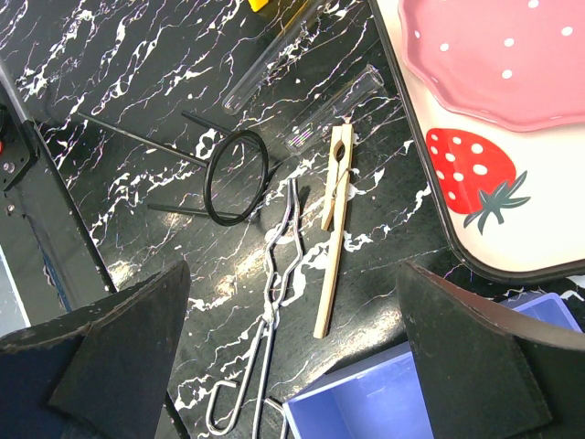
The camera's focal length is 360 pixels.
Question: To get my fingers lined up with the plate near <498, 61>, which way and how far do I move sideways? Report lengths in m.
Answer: 0.153 meters right.

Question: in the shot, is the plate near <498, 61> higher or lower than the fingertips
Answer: Higher.

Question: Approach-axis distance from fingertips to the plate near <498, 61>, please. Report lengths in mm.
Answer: About 179 millimeters.

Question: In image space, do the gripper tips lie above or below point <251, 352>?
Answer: Above.

